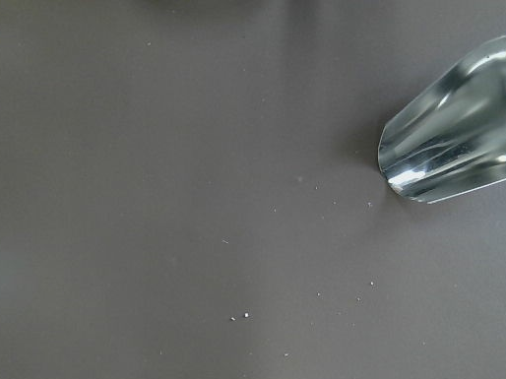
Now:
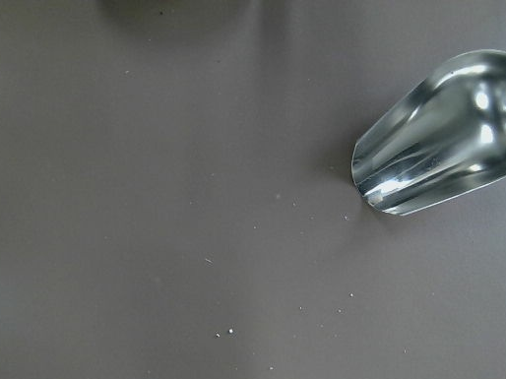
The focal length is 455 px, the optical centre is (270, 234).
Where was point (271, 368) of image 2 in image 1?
[285, 355]
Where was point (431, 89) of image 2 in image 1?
[464, 73]
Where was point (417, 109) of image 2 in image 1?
[448, 95]
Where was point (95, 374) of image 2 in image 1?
[107, 353]
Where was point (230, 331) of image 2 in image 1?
[246, 315]
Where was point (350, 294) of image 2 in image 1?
[370, 283]
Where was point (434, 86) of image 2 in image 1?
[468, 70]
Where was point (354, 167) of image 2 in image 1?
[380, 153]
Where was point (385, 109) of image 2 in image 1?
[415, 93]
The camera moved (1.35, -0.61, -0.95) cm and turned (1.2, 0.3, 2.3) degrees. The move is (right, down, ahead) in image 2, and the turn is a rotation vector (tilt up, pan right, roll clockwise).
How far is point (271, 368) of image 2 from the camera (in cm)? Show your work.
Match in image 1: (285, 355)
Lens distortion: small
Corrected for the turn = (285, 355) rotated by (-1.2, -0.3, -2.3) degrees = (288, 365)
Shift in x = 288 - 271 = 17 px
Pixels from centre = 288 - 270 = 18 px
Depth = (focal length * move right - pixels from centre * move ahead) / shift = (455 * 1.35 - 18 * (-0.95)) / 17 = (614.25 - (-17.1)) / 17 = 631.35 / 17 = 37.1 cm
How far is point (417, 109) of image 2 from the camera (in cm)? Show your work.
Match in image 1: (448, 95)
Lens distortion: small
Corrected for the turn = (448, 95) rotated by (-1.2, -0.3, -2.3) degrees = (439, 99)
Shift in x = 439 - 417 = 22 px
Pixels from centre = 439 - 270 = 169 px
Depth = (focal length * move right - pixels from centre * move ahead) / shift = (455 * 1.35 - 169 * (-0.95)) / 22 = (614.25 - (-160.55)) / 22 = 774.8 / 22 = 35.2 cm
